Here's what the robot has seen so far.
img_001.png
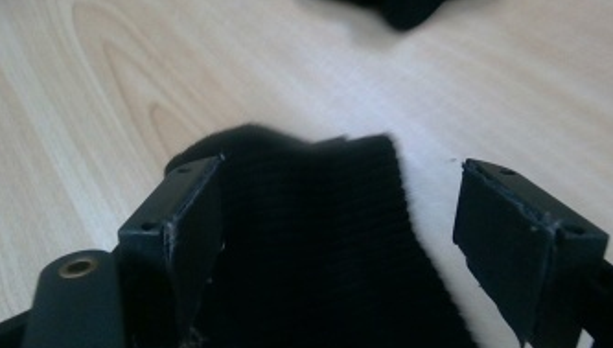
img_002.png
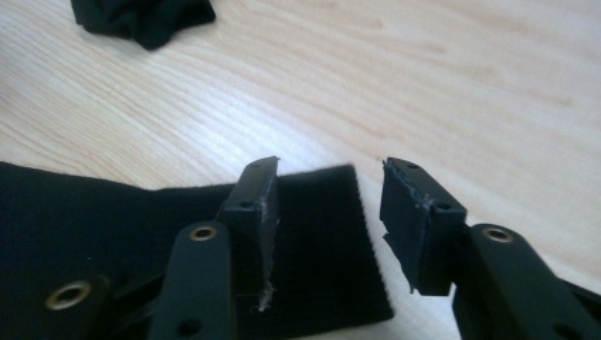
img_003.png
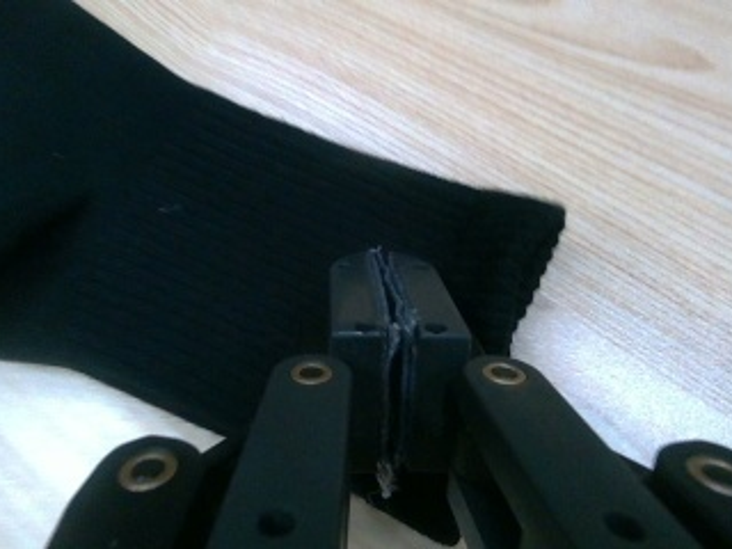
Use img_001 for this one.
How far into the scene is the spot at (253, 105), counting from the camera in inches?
6 inches.
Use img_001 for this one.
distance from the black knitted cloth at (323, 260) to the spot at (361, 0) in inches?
5 inches.
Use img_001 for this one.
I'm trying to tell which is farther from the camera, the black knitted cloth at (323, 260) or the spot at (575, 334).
The black knitted cloth at (323, 260).
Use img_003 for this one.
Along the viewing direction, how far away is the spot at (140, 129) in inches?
5 inches.
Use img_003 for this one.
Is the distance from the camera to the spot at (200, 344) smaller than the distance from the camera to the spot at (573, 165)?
Yes.
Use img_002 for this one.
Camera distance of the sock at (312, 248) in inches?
5 inches.
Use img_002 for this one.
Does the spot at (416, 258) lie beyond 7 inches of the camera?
No.
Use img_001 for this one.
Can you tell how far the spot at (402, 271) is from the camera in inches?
5 inches.
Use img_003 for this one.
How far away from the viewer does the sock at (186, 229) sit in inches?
4 inches.
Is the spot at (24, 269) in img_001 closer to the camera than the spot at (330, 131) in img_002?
Yes.
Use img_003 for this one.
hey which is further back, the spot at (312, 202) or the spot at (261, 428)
The spot at (312, 202).
